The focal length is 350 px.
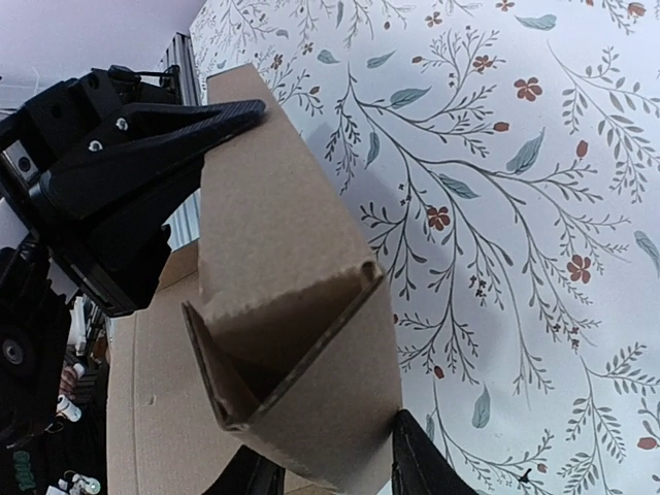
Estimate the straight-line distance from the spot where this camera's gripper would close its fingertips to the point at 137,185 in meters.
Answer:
0.098

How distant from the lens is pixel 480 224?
0.186 metres

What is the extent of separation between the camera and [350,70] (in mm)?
261

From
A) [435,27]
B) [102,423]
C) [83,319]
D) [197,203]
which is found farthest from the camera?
[83,319]

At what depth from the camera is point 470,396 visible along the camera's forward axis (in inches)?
7.05

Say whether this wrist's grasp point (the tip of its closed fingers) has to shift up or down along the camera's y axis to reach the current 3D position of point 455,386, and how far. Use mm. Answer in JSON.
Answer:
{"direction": "down", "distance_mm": 29}

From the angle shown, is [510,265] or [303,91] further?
[303,91]

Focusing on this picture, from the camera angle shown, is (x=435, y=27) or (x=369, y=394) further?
(x=435, y=27)

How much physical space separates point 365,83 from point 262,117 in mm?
165

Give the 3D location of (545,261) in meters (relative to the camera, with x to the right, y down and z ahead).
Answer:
(0.111, 0.008, 0.160)

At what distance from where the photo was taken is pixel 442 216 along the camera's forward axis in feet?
0.664

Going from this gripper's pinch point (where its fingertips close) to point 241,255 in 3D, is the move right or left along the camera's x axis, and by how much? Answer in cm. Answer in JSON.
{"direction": "left", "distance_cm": 1.8}

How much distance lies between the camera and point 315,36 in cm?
29.5

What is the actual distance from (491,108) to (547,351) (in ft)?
0.460

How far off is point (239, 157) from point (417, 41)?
0.644 feet

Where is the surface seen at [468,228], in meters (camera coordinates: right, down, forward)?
(0.078, -0.010, 0.191)

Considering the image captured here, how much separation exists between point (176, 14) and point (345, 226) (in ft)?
2.411

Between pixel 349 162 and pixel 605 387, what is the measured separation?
221 millimetres

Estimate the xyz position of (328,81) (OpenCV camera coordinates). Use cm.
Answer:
(-0.3, -13.8, 27.7)

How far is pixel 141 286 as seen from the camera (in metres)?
0.134

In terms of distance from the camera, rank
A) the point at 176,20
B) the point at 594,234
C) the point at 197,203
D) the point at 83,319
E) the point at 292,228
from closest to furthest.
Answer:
the point at 292,228
the point at 594,234
the point at 197,203
the point at 176,20
the point at 83,319

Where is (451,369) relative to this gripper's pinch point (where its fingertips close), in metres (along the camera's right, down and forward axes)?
(0.069, 0.020, 0.096)

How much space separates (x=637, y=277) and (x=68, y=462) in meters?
1.172

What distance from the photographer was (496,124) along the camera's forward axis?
0.595 ft

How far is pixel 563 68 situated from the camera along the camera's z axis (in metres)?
0.153

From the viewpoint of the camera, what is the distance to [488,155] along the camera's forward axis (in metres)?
0.185

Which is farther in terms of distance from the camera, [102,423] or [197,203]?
[102,423]
